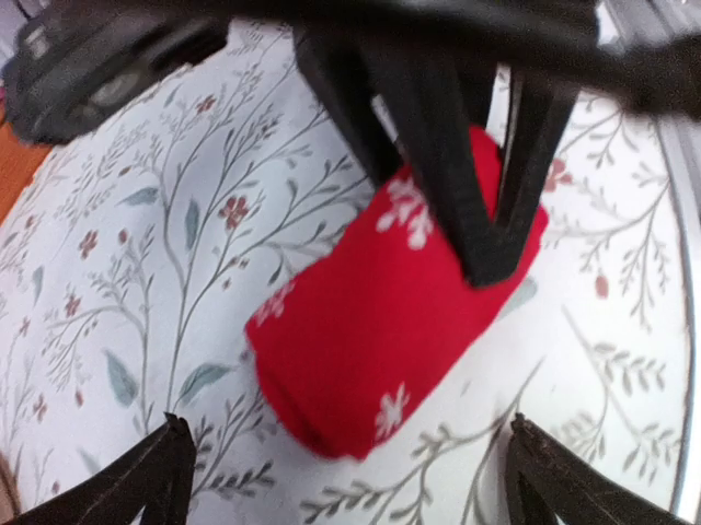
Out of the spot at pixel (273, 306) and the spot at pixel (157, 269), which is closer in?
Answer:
The spot at pixel (273, 306).
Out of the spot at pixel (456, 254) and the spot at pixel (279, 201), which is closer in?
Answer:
The spot at pixel (456, 254).
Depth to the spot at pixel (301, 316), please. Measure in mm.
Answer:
Roughly 90 millimeters.
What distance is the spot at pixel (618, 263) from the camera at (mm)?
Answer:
Roughly 109 millimeters.
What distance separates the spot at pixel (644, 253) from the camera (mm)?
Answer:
Roughly 107 millimeters.
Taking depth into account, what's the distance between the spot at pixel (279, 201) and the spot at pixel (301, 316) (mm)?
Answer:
Roughly 73 millimeters.
